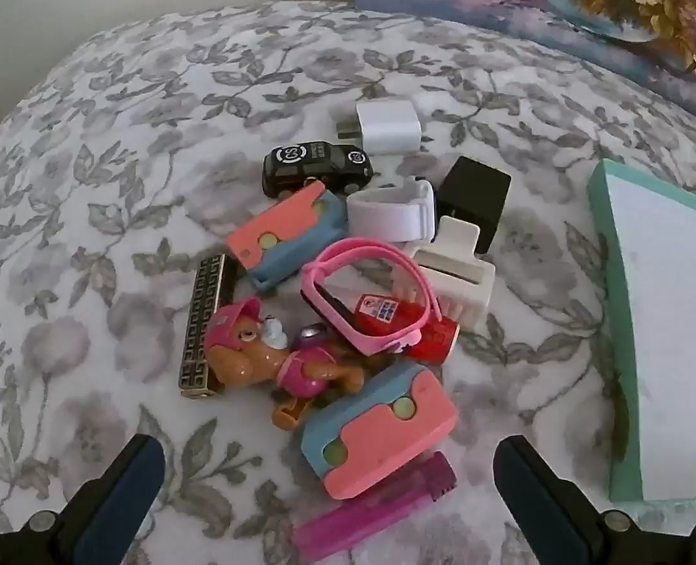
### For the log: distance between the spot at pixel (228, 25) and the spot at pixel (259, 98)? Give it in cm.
22 centimeters.

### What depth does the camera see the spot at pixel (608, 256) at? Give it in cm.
21 centimeters.

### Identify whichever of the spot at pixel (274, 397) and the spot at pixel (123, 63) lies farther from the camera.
The spot at pixel (123, 63).

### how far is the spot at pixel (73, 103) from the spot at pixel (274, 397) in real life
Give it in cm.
46 centimeters.

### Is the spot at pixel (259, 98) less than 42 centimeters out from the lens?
Yes.

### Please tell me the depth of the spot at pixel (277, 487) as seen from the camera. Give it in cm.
17 centimeters.

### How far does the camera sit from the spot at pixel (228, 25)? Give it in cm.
42 centimeters.

